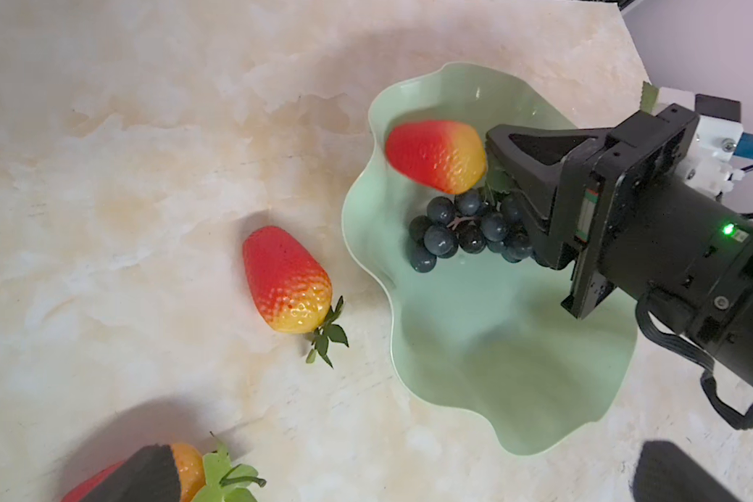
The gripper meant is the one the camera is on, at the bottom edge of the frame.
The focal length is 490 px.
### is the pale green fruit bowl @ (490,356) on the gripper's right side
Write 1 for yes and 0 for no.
1

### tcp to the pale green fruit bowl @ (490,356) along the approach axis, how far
18.7 cm

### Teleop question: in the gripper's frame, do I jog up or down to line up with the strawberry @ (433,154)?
Down

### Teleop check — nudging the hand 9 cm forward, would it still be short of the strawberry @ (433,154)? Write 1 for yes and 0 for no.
1

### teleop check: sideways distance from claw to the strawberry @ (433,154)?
Right: 2.2 cm

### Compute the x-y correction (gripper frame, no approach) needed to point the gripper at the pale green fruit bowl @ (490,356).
Right: 6.3 cm / down: 15.1 cm

